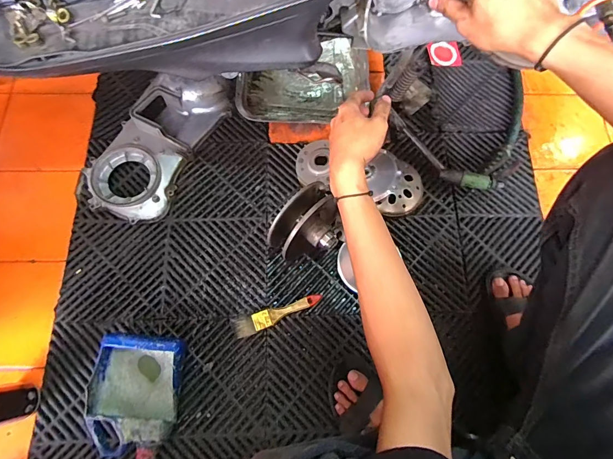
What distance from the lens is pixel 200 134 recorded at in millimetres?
782

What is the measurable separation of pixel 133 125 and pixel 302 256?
459 millimetres

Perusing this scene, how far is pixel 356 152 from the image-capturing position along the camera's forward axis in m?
0.410

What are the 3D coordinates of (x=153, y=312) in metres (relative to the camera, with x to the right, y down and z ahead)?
(-0.295, 0.160, 0.674)

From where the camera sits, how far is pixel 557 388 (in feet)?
1.299

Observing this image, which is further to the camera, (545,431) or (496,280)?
(496,280)

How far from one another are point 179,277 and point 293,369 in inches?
11.22

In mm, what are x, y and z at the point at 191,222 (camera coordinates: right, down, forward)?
(-242, -15, 734)

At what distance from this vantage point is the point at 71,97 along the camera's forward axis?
84.1 centimetres

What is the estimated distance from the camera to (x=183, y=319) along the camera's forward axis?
0.677m

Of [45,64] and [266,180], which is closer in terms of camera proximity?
[45,64]

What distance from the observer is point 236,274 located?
0.707m

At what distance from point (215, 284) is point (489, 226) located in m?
0.582

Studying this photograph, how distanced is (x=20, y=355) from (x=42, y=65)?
510 millimetres

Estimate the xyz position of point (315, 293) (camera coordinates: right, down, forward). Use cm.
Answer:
(1.8, 12.8, 69.8)

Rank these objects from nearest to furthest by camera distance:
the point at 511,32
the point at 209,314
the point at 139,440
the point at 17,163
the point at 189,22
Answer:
the point at 511,32 < the point at 189,22 < the point at 139,440 < the point at 209,314 < the point at 17,163

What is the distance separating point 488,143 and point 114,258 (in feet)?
2.738

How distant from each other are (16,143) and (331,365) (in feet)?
2.731

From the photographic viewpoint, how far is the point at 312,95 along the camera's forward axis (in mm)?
816

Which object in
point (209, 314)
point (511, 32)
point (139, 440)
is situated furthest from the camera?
point (209, 314)

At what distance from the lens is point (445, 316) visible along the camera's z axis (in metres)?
0.692

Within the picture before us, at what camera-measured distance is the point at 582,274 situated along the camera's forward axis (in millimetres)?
376
